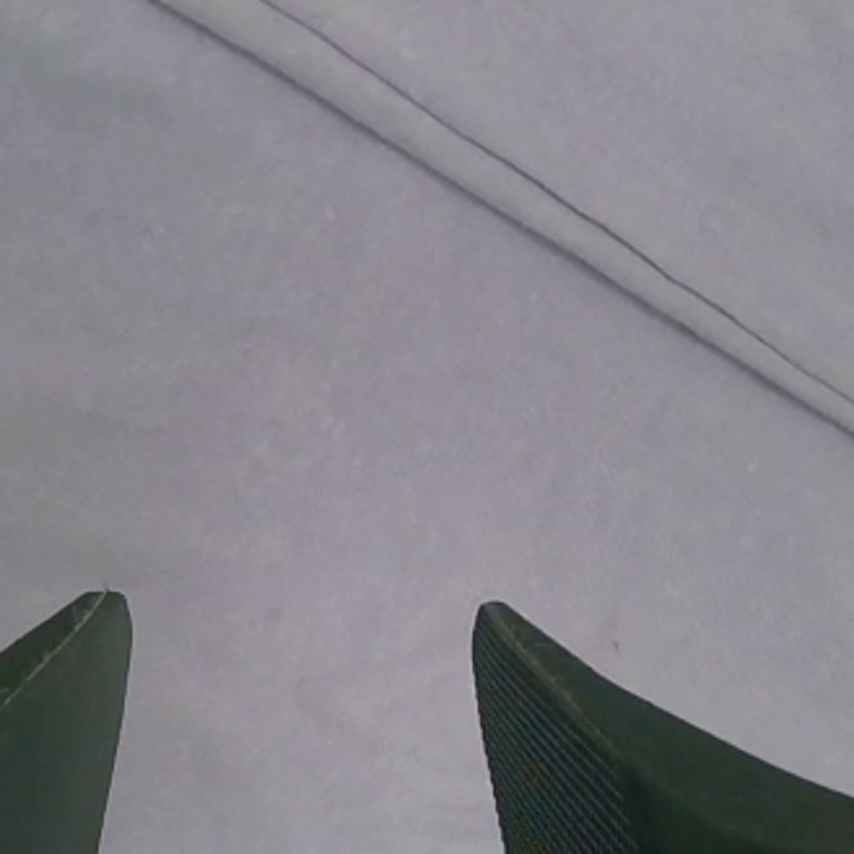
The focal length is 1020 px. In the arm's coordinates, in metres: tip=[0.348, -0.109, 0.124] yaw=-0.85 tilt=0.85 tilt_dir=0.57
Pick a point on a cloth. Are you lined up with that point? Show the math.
Cloth: at (429, 276)
Spot straight below the gripper: (223, 553)
Offset right in the image ≈ 0.051 m
Offset up in the image ≈ 0.070 m
Image right, in the arm's axes = (cos(yaw), sin(yaw)) = (cos(-0.85), sin(-0.85)) = (0.660, -0.751)
Image up, in the arm's axes = (-sin(yaw), cos(yaw)) = (0.751, 0.660)
Move = offset right · image right + offset up · image up = 0.051 · (0.660, -0.751) + 0.070 · (0.751, 0.660) = (0.086, 0.008) m
Target = tip + move = (0.348, -0.109) + (0.086, 0.008) = (0.434, -0.101) m
Length of the move = √(0.086² + 0.008²) = 0.086 m
Lined up (within 0.02 m)? 0.086 ≥ 0.02, so no
